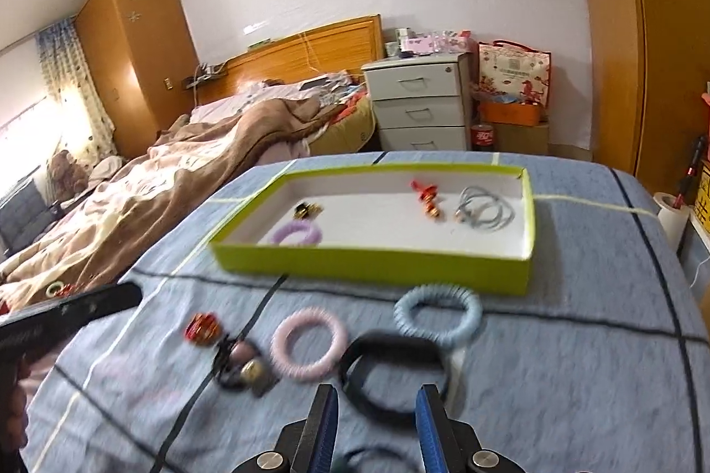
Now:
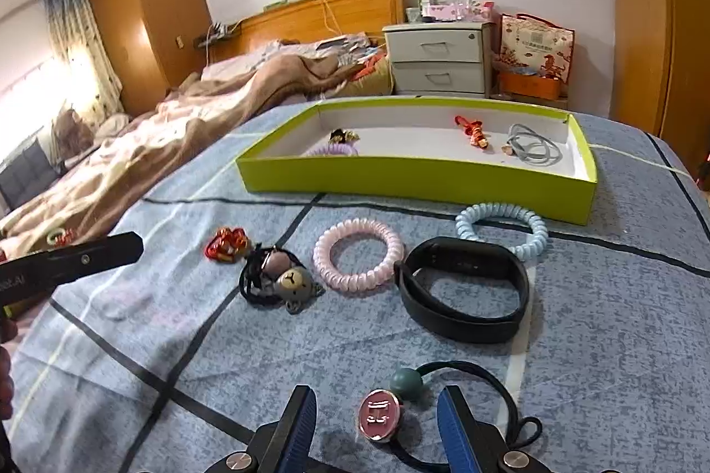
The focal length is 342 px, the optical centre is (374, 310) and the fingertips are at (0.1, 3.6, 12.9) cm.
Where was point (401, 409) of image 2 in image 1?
out of view
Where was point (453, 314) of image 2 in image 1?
[380, 404]
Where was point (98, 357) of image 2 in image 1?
[102, 426]
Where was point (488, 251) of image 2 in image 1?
[415, 344]
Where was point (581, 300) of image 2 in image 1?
[505, 381]
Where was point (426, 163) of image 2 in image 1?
[370, 254]
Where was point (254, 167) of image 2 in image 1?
[223, 252]
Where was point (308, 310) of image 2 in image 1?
[267, 395]
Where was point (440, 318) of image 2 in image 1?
[370, 407]
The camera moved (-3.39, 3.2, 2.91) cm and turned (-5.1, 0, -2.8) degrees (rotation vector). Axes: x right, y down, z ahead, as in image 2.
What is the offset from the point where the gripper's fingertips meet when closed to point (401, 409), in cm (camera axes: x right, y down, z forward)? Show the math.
In image 1: out of view, so can't triangulate
Depth by eye: about 12.1 cm
Right of the camera = (x - centre x) * depth / focal length = (401 - 374) * 12.1 / 342 = 1.0 cm
Down from the camera = (y - centre y) * depth / focal length = (409 - 310) * 12.1 / 342 = 3.5 cm
Offset = (right, down, depth) - fingertips = (1.0, 3.5, 12.1) - (0.1, 3.6, 12.9) = (0.9, -0.1, -0.8) cm
Is that point where the fingertips would close? yes
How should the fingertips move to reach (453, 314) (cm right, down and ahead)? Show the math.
In image 1: (380, 404)
Lens distortion: small
Corrected for the turn = (380, 404) rotated by (5.1, 0, 2.8) degrees = (376, 372)
Parallax in x = 376 - 453 = -77 px
Pixels from centre = 376 - 374 = 2 px
Depth = (focal length * move right - pixels from centre * move ahead) / parallax = (342 * (-3.39) - 2 * 2.91) / (-77) = (-1159.38 - 5.82) / (-77) = -1165.2 / (-77) = 15.1 cm
Right of the camera = (x - centre x) * depth / focal length = (453 - 374) * 15.1 / 342 = 3.5 cm
Down from the camera = (y - centre y) * depth / focal length = (314 - 310) * 15.1 / 342 = 0.2 cm
Offset = (right, down, depth) - fingertips = (3.5, 0.2, 15.1) - (0.1, 3.6, 12.9) = (3.4, -3.4, 2.2) cm
Is that point where the fingertips would close? no
